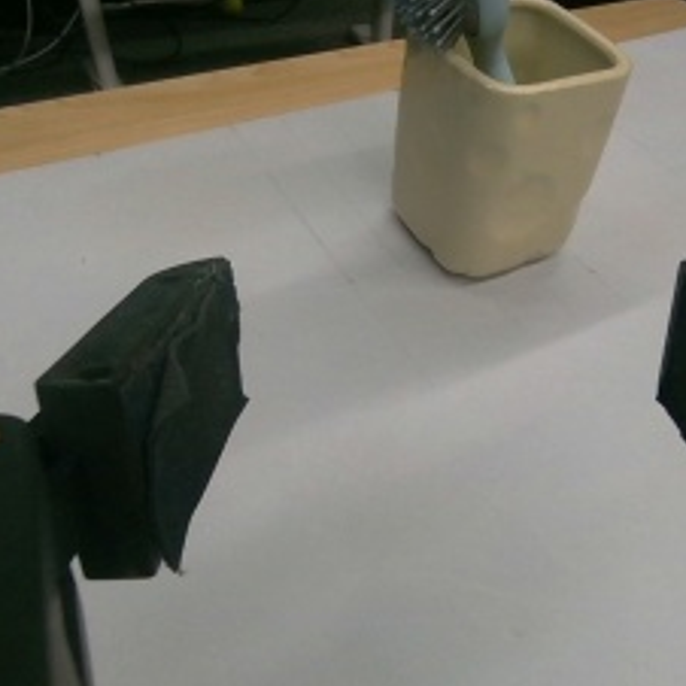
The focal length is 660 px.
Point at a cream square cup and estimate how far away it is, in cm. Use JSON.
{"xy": [502, 141], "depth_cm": 27.1}
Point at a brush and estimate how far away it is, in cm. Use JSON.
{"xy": [453, 19], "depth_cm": 25.8}
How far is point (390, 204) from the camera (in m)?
0.374
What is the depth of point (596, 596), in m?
0.242
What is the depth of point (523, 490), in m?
0.267
